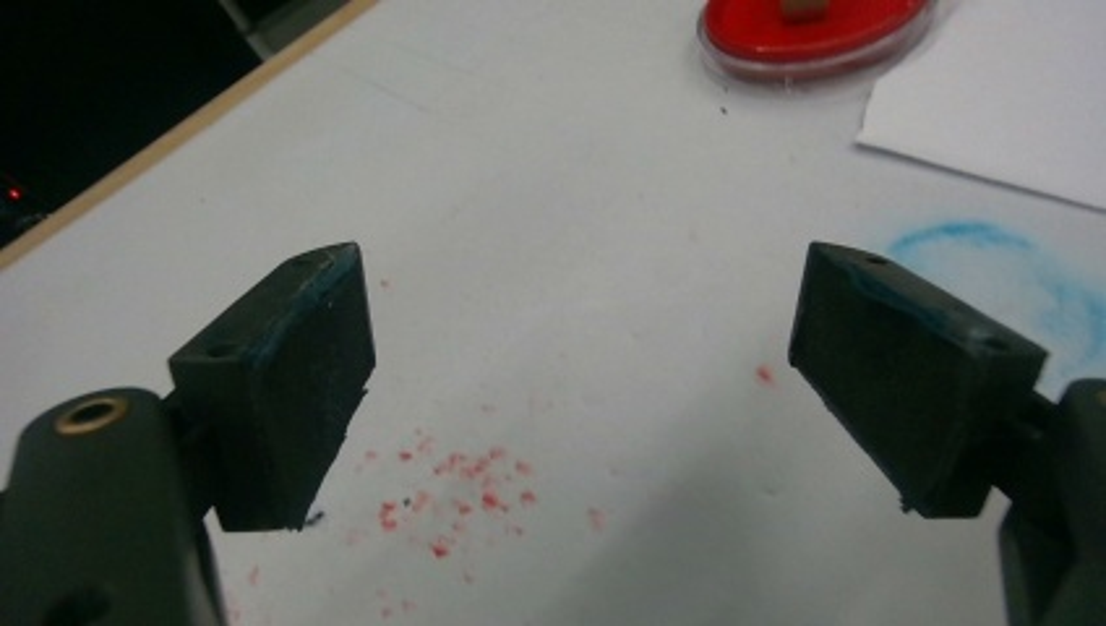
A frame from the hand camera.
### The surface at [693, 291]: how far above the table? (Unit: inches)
around 0.0in

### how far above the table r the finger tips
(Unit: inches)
around 2.0in

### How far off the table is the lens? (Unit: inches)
around 5.2in

